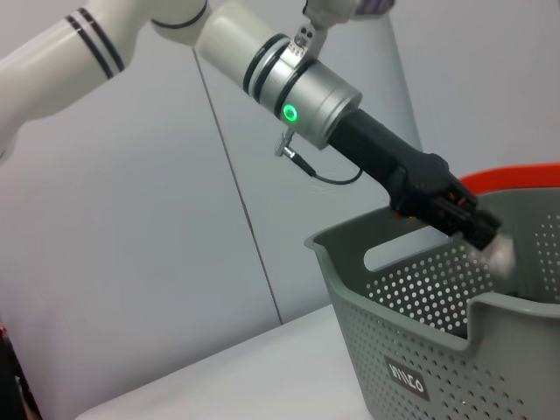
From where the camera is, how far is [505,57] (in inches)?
27.98

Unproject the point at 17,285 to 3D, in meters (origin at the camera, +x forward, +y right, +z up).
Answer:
(0.783, -0.391, -0.107)

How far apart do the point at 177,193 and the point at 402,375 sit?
0.54 meters

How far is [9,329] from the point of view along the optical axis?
30.88 inches

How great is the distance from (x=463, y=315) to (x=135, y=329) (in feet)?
1.65

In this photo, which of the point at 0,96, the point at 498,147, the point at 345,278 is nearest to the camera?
the point at 0,96

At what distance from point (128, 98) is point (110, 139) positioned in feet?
0.22

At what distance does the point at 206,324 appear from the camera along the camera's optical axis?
88.5 cm

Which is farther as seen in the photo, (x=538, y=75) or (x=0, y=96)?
(x=538, y=75)

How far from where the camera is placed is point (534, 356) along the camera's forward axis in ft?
0.86

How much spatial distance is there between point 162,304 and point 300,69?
51.6 centimetres

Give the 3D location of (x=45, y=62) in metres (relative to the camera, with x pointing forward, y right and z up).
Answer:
(0.444, -0.199, 0.124)

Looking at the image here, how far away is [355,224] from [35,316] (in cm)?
51.4

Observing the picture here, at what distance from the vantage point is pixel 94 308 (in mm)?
821

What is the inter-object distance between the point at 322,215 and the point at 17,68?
1.921 ft

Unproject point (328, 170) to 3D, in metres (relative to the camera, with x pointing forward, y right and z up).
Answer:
(0.931, 0.076, 0.075)

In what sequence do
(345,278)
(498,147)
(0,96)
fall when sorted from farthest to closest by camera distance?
(498,147) → (345,278) → (0,96)

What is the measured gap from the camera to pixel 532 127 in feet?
2.34

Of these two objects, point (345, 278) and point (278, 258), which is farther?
point (278, 258)

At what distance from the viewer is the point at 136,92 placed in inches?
31.91

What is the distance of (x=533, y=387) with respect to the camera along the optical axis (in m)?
0.27

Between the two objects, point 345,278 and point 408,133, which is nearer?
point 345,278

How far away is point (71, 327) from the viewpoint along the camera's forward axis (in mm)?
810
